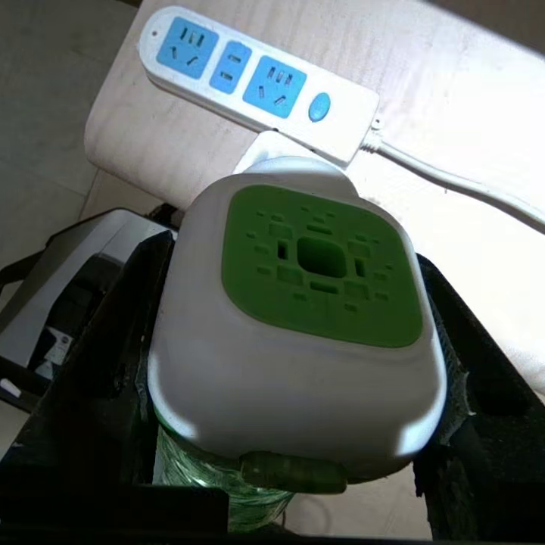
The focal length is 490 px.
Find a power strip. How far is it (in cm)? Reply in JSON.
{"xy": [210, 65], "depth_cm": 33.0}
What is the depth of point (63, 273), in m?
0.919
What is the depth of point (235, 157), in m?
0.357
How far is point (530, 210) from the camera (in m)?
0.331
